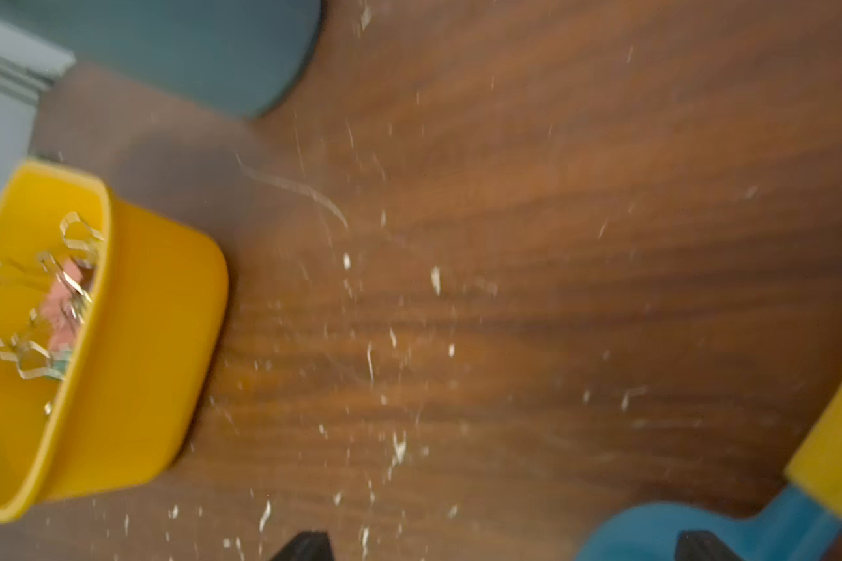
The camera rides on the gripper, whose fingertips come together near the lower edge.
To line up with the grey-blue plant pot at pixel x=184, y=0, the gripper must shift left.
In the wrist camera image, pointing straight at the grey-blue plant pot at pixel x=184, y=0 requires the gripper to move up.
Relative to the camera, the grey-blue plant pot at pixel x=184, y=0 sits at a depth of 20.8 cm.
